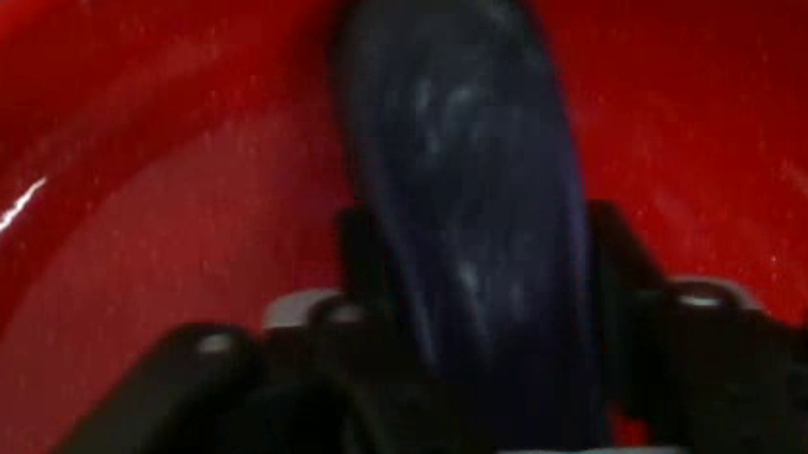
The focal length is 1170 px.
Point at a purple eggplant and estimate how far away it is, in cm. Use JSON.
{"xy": [466, 157], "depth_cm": 18.5}
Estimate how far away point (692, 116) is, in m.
0.216
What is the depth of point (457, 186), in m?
0.184
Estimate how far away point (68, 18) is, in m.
0.208
